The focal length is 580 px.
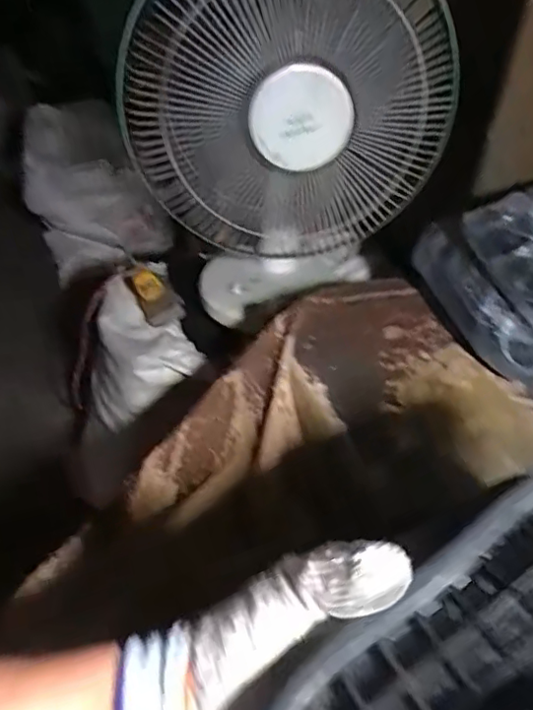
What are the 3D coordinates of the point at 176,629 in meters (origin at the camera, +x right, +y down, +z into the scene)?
(-0.044, 0.137, 0.300)

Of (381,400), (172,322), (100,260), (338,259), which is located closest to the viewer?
(381,400)

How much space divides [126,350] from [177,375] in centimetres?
9.4

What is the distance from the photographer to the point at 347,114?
2.118ft

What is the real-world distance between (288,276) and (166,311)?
0.744ft

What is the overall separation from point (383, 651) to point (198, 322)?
71.6 cm

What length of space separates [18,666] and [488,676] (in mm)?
215

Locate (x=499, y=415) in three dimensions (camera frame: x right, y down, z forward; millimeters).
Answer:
(251, 64, 615)

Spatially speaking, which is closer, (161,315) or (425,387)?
(425,387)

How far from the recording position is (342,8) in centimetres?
59.2

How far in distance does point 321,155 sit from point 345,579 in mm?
552

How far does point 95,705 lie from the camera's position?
280 mm

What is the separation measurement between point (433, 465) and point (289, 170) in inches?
15.23

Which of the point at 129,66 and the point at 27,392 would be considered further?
the point at 27,392

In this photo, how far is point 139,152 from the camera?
72.2 centimetres

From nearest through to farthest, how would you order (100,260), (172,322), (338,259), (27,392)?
(172,322)
(338,259)
(27,392)
(100,260)

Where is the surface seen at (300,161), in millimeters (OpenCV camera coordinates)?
(42, -236, 691)

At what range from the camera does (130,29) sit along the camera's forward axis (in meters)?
0.618

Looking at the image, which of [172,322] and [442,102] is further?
[172,322]

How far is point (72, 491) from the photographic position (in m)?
1.531

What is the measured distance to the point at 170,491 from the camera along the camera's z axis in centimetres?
63.0

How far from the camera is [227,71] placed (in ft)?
2.251

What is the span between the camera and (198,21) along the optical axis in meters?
0.587
